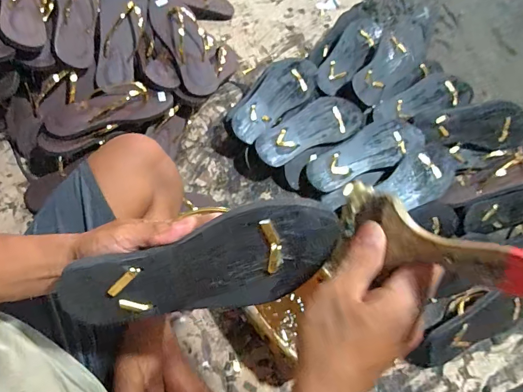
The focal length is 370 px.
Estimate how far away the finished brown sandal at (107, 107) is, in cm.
67.1
